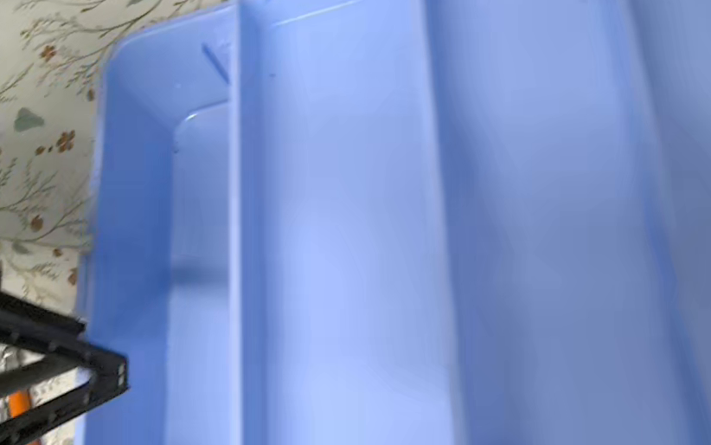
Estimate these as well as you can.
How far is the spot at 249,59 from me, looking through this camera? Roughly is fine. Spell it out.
twenty-seven centimetres
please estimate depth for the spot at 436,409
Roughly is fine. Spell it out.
twenty-two centimetres
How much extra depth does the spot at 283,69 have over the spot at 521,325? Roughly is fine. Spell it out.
ten centimetres
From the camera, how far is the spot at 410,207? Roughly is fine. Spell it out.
twenty-five centimetres
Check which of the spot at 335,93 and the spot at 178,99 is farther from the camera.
the spot at 178,99
